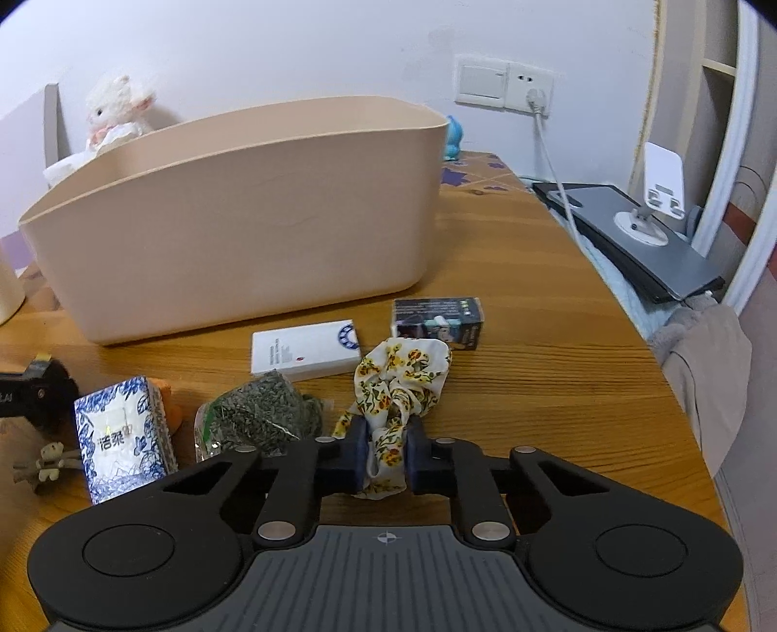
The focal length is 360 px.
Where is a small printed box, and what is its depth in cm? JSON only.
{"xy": [454, 321], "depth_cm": 19.0}
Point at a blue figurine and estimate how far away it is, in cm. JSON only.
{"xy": [457, 139], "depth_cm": 45.6}
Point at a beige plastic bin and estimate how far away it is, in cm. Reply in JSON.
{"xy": [295, 205], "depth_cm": 16.6}
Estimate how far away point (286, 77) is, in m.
0.44
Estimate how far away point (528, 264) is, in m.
0.28
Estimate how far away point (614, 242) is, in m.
0.40
